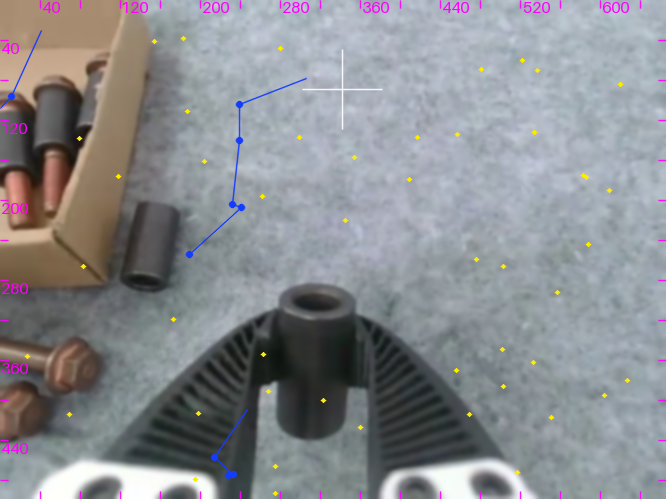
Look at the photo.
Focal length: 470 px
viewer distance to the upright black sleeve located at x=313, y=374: 12 centimeters
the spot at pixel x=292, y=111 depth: 27 centimeters
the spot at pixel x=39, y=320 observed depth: 21 centimeters
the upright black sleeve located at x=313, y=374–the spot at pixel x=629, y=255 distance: 18 centimeters
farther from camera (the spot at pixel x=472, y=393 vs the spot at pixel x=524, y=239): the spot at pixel x=524, y=239
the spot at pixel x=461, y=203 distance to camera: 24 centimeters
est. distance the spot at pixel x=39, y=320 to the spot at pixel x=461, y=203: 21 centimeters
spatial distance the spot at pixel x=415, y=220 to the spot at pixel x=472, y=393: 9 centimeters
